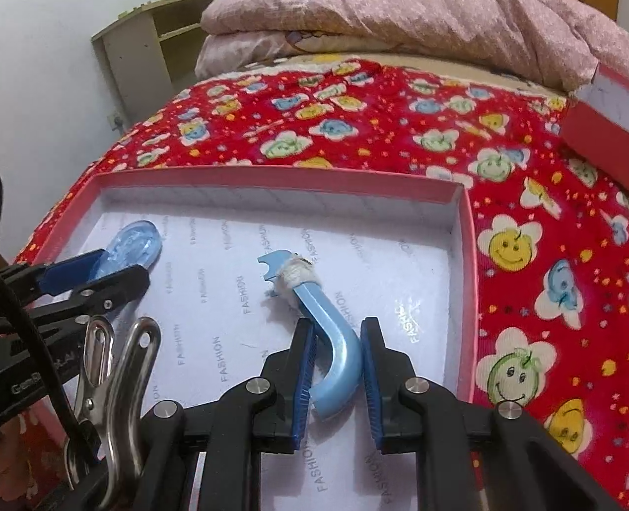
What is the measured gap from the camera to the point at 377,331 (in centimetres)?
10.8

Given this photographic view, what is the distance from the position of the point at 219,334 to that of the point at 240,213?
7.7 centimetres

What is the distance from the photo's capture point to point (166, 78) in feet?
3.298

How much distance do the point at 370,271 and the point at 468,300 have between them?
0.054 metres

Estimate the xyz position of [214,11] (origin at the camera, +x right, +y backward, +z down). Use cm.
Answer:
(-26.1, -54.1, -58.8)

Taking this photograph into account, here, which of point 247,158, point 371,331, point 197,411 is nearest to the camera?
point 197,411

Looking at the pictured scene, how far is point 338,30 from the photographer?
480 mm

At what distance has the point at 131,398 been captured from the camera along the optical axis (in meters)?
0.070

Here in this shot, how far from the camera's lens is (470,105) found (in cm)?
27.9

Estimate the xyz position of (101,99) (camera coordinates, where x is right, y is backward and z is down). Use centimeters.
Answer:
(-101.4, -102.3, -70.8)

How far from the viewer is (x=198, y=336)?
0.145 meters

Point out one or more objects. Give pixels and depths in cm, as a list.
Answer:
- metal clip (110, 387): 6.8 cm
- curved light blue plastic hook (330, 333): 11.1 cm

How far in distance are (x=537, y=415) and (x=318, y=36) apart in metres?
0.677

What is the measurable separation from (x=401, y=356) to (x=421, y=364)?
36mm

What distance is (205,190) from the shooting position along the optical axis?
0.184 meters

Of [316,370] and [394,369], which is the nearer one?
[394,369]

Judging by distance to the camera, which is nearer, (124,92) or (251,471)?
(251,471)

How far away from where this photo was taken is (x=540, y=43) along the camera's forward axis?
0.330m
